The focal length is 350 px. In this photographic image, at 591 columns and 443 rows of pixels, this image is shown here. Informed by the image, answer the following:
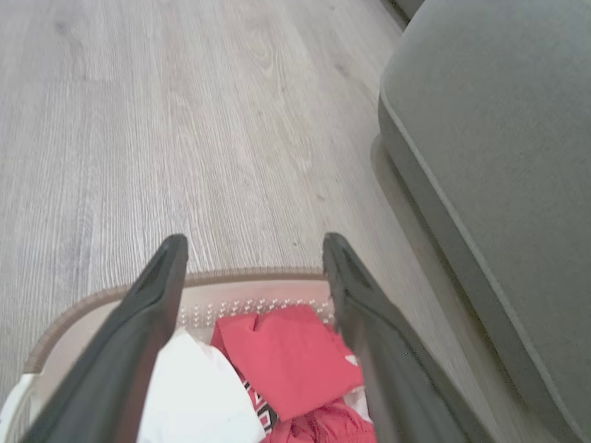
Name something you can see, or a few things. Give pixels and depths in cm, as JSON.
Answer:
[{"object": "clothing", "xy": [196, 405], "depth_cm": 27.2}]

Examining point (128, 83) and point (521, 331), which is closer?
point (521, 331)

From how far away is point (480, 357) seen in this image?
18.91 inches

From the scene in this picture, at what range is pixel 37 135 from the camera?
47.4 centimetres

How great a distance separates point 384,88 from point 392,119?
2.01 inches

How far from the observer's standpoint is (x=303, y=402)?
11.12 inches

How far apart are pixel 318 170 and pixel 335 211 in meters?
0.079

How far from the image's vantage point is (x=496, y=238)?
380 mm

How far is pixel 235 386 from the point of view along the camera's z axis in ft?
0.936

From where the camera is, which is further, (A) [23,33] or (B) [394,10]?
(B) [394,10]

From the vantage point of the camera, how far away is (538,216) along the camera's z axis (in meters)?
0.337

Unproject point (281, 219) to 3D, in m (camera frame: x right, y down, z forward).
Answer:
(-0.022, -0.003, 0.508)

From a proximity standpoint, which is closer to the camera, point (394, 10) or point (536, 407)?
point (536, 407)

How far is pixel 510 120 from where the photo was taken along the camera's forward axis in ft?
1.144

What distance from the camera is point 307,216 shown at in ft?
1.712

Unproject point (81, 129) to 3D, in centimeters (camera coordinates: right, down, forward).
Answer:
(-33.0, -14.2, 49.8)

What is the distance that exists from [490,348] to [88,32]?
853mm

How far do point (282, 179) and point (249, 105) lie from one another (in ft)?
0.545
